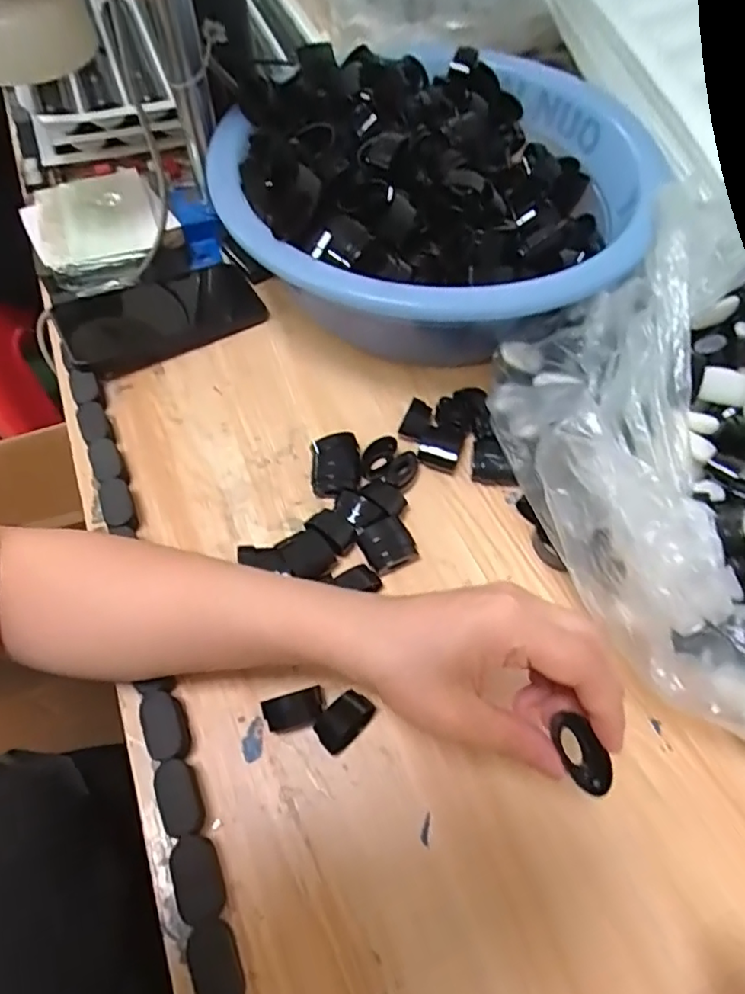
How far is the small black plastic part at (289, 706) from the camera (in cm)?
31.8
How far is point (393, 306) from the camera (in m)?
0.406
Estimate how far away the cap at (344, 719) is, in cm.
31.7
